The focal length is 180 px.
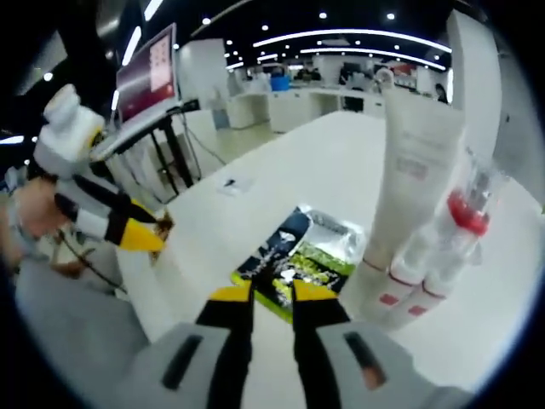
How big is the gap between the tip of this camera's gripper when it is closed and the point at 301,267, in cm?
7.6

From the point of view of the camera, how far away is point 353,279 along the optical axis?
17.5 centimetres

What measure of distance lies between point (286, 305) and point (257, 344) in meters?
0.053

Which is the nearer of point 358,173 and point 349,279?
point 349,279

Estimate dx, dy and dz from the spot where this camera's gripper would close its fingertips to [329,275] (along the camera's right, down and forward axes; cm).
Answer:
(5.3, 2.7, 5.6)

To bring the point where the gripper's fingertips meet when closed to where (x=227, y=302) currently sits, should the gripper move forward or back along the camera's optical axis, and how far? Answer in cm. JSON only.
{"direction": "back", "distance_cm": 5.0}

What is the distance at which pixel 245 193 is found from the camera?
0.334 metres

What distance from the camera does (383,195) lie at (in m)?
0.116

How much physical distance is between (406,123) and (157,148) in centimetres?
169.9

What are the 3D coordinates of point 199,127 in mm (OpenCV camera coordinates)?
(-847, -874, 1797)

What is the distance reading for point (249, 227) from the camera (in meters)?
0.264

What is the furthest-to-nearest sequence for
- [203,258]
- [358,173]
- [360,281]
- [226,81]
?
[226,81] > [358,173] > [203,258] > [360,281]

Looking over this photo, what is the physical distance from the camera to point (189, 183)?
26.50 inches

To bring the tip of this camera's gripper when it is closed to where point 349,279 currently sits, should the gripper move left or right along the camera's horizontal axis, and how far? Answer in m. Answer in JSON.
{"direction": "right", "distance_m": 0.075}

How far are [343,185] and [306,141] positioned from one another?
0.250 meters

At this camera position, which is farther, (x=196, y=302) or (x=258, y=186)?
(x=258, y=186)

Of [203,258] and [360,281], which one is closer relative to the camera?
[360,281]

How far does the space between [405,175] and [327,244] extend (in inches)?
5.58

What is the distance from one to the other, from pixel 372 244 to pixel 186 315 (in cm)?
21.4

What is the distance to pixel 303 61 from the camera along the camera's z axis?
372.5cm

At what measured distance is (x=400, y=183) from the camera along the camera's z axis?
0.321 ft

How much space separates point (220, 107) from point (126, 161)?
3.662 m

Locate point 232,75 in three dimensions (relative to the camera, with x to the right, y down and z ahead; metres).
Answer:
(-0.992, -3.139, 3.476)

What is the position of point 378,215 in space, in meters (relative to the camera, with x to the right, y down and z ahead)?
(0.086, 0.010, 0.128)

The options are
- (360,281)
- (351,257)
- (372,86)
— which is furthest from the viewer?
(372,86)

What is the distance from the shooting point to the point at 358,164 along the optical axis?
14.67 inches

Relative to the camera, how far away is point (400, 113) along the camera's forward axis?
78 mm
